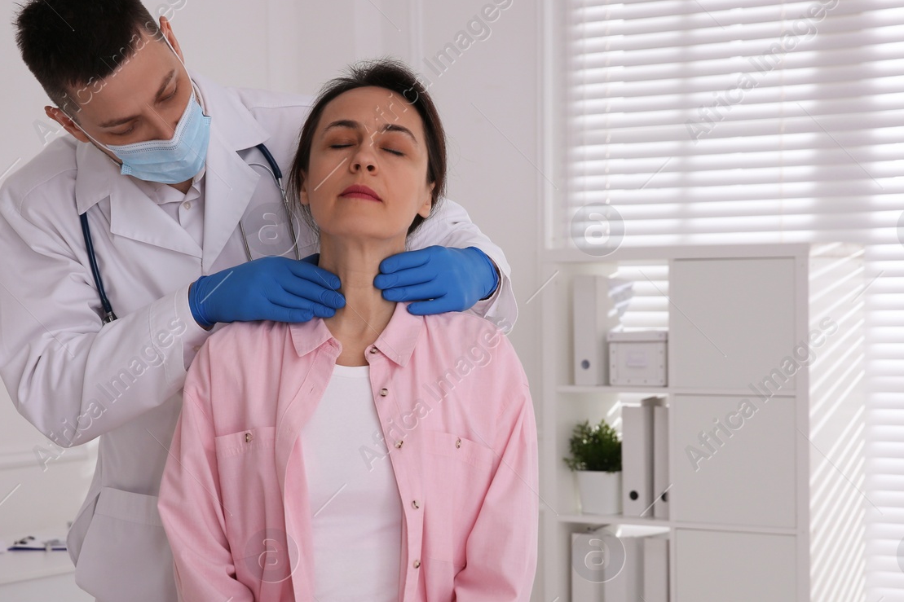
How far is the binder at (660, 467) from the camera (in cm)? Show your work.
Opposite edges: (660, 400), (661, 519)
Actual size: about 32.7 cm
Apparent size = sqrt((661 - 660)^2 + (519 - 400)^2) = 119 px
Focal length: about 1030 px
Distance = focal length * actual size / apparent size = 1030 * 32.7 / 119 = 283.0 cm
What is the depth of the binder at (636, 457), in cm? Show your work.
Opposite edges: (638, 403), (637, 517)
Actual size: about 31.5 cm
Apparent size = sqrt((638 - 637)^2 + (517 - 403)^2) = 114 px
Distance = focal length * actual size / apparent size = 1030 * 31.5 / 114 = 284.6 cm
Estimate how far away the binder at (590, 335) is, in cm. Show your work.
Opposite edges: (600, 275), (600, 385)
Actual size: about 31.1 cm
Apparent size = 385 - 275 = 110 px
Distance = focal length * actual size / apparent size = 1030 * 31.1 / 110 = 291.2 cm
